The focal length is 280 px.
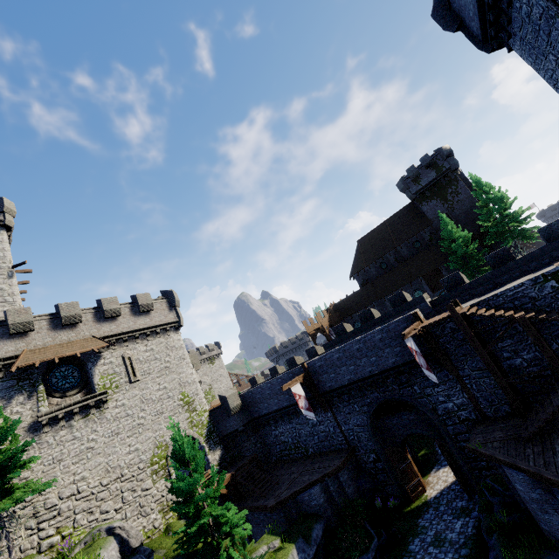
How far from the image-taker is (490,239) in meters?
33.2

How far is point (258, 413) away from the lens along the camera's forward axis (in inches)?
1065

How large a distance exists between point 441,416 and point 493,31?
19.6m

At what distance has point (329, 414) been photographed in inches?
885

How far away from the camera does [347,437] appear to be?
21672 mm

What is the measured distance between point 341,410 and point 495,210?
2816 cm

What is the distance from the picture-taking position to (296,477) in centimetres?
2091

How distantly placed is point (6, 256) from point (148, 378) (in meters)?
18.7

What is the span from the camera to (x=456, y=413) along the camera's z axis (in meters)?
16.8

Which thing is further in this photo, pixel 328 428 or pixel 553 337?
pixel 328 428

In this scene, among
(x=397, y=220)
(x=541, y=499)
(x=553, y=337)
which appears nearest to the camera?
(x=541, y=499)

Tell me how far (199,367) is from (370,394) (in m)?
22.2

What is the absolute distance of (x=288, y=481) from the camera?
20906mm

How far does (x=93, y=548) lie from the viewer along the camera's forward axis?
13.5 meters

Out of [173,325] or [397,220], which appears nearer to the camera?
[173,325]

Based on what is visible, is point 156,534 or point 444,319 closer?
point 444,319

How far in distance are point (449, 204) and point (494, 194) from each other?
8620 mm

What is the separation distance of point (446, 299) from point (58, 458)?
28.4 metres

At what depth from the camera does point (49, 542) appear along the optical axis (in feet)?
52.1

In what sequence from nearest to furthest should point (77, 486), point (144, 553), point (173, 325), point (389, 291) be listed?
point (144, 553) < point (77, 486) < point (173, 325) < point (389, 291)

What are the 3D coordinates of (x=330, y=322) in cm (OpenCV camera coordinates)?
(815, 689, 4456)

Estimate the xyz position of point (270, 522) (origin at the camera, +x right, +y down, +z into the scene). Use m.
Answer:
(-0.64, 17.07, 19.61)

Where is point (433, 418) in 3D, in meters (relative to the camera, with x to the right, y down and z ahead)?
(9.61, 8.68, 17.42)
